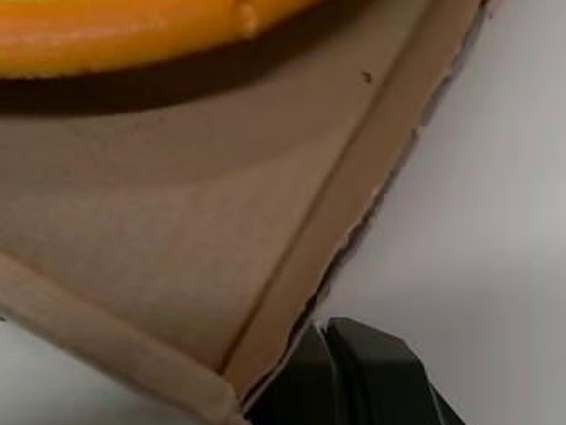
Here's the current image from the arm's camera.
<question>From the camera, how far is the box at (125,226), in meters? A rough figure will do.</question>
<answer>0.11 m.</answer>
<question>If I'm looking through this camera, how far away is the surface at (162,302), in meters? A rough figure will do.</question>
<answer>0.10 m.</answer>
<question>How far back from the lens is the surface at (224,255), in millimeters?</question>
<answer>106 mm.</answer>
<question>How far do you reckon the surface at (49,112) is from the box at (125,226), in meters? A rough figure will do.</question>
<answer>0.02 m.</answer>
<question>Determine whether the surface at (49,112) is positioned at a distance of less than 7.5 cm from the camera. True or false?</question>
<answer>False.</answer>
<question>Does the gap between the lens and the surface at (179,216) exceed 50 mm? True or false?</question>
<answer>True.</answer>
